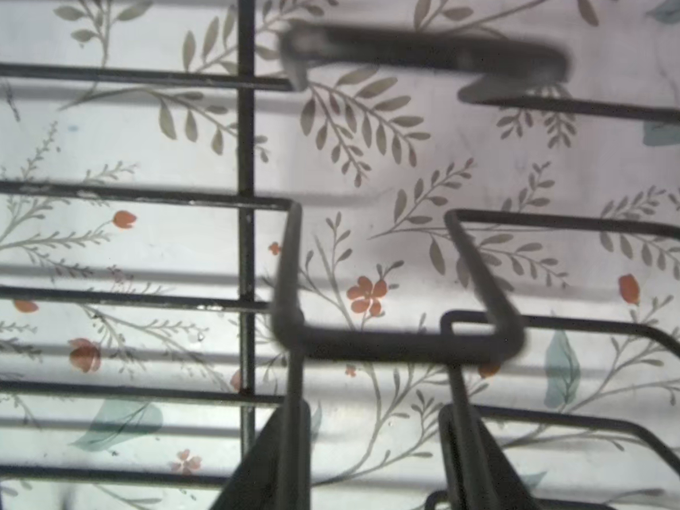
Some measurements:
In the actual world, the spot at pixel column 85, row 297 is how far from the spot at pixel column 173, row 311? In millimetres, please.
It's about 29 millimetres.
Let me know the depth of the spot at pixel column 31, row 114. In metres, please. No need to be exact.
It's about 0.12 metres away.
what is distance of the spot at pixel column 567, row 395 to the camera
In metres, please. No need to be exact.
It's about 0.13 metres away.
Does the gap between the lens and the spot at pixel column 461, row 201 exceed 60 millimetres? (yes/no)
yes
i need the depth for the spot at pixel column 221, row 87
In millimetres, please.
Around 114 millimetres.
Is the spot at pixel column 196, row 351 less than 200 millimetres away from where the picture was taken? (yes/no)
yes
